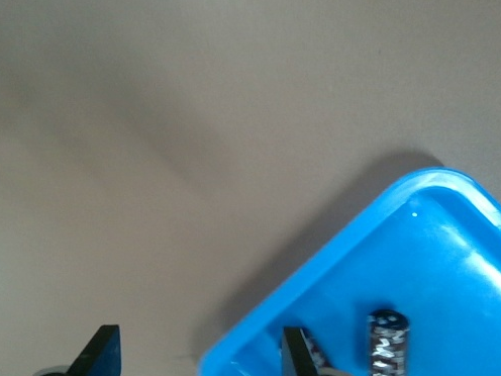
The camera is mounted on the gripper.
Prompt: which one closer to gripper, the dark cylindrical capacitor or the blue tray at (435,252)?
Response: The dark cylindrical capacitor

